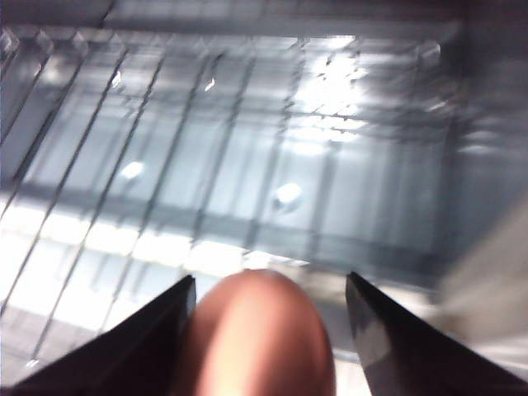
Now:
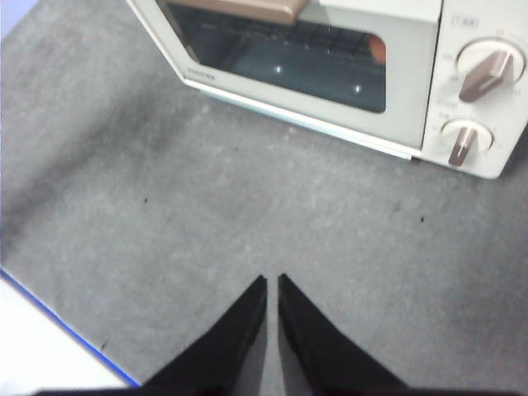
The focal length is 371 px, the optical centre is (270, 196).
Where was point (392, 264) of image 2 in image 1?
out of view
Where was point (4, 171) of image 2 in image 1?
out of view
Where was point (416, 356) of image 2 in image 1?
out of view
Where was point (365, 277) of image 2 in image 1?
out of view
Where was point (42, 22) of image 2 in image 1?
out of view
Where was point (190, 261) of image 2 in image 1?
out of view
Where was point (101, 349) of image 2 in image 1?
out of view
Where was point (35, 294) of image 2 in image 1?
out of view
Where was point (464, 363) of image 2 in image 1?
out of view
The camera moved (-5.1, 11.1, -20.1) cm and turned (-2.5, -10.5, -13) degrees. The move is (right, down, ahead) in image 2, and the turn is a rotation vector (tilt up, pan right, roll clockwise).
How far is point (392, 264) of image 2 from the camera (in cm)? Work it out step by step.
In image 1: out of view, so can't triangulate
Depth ≈ 33.4 cm
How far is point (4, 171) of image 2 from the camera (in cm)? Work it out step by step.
In image 1: out of view, so can't triangulate
Depth ≈ 52.7 cm
